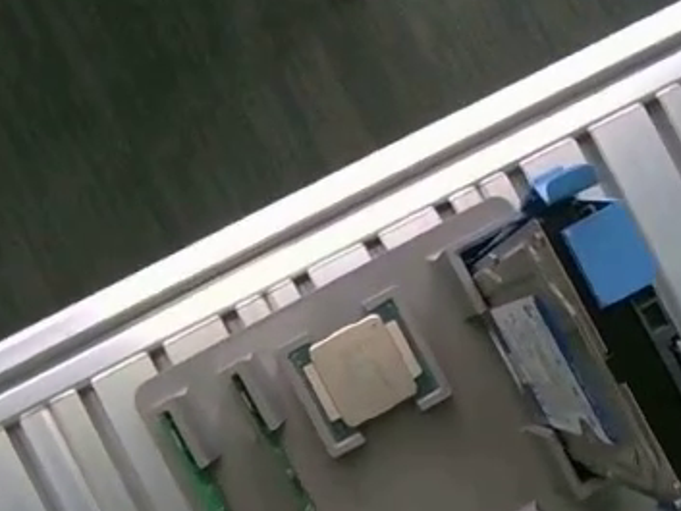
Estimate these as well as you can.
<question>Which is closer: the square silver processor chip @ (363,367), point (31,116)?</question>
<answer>Should be the square silver processor chip @ (363,367).</answer>
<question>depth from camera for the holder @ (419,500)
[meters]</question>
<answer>Maybe 0.36 m.</answer>
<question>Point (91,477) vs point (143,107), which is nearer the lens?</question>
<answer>It's point (91,477).</answer>
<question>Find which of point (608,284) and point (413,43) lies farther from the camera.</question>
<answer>Looks like point (413,43).</answer>
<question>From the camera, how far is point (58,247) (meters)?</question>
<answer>Its depth is about 1.22 m.</answer>
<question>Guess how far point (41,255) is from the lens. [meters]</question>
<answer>Its depth is about 1.22 m.</answer>
